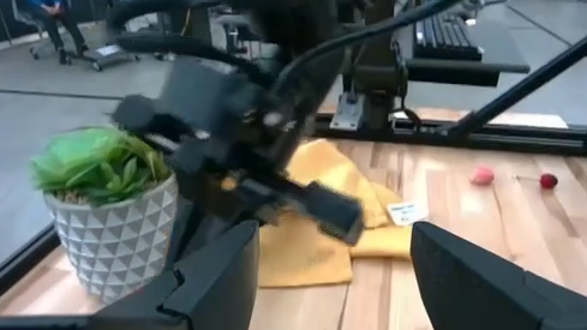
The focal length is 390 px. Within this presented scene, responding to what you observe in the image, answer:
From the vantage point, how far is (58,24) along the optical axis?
13.147 feet

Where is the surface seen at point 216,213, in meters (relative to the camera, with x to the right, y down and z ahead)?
(-0.048, 0.030, 0.244)

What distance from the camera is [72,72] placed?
3.902 m

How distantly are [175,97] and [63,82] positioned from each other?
4080 mm

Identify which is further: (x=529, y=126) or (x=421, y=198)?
(x=529, y=126)

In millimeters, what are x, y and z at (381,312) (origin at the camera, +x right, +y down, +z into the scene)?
(86, 146, 378)

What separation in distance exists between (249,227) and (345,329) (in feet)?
0.994

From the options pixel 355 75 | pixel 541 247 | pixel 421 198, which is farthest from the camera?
pixel 355 75

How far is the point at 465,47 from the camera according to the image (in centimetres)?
91.4

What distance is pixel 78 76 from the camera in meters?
3.780

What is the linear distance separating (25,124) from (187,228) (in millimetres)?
3209

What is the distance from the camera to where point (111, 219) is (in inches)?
13.35

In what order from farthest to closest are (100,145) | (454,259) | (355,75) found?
1. (355,75)
2. (100,145)
3. (454,259)

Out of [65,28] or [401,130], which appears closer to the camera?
[401,130]

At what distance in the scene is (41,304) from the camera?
1.316ft

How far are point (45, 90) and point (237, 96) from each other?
3.954m

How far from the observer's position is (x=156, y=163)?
380 mm

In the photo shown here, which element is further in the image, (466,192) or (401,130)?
(401,130)

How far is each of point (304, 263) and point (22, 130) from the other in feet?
9.936

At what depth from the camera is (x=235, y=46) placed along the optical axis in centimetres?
109.6

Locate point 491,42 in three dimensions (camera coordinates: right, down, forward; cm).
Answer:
(53.3, -32.9, 103.1)

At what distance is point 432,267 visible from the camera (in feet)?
0.300

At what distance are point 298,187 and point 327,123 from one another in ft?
1.759
